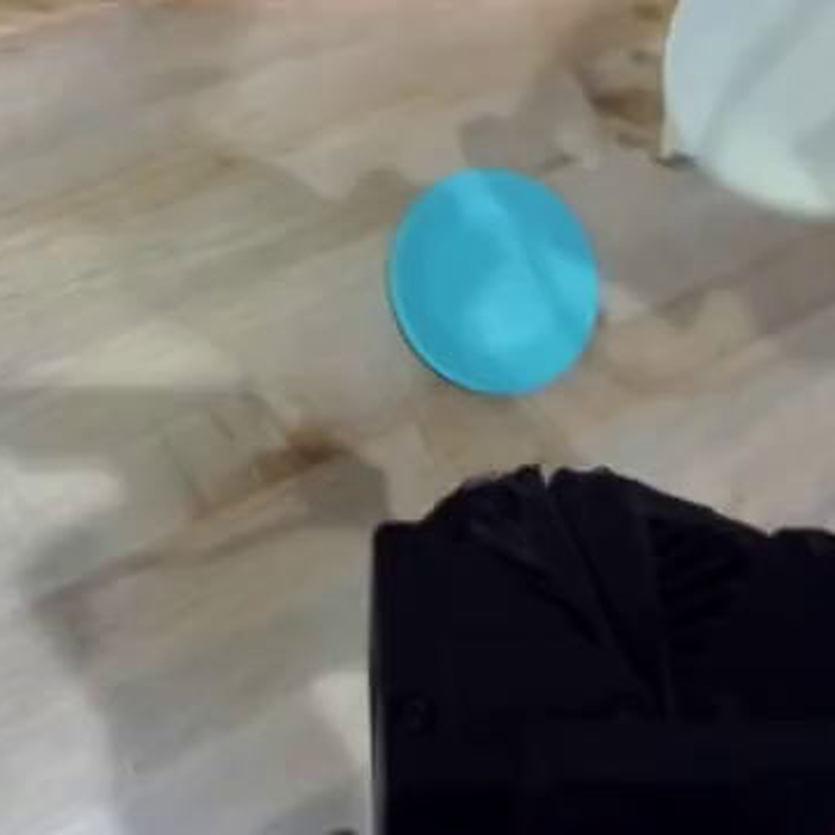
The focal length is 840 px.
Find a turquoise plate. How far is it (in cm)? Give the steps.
Location: (495, 277)
Edge pixels: (494, 170), (494, 393)
Size in the image = 393 − 170 = 223 px
Actual size ≈ 11.3 cm
Depth = focal length × actual size / size in the image = 840 × 11.3 / 223 = 42.6 cm
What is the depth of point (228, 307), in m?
0.388
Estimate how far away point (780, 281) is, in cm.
48.8
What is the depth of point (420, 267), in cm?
41.3
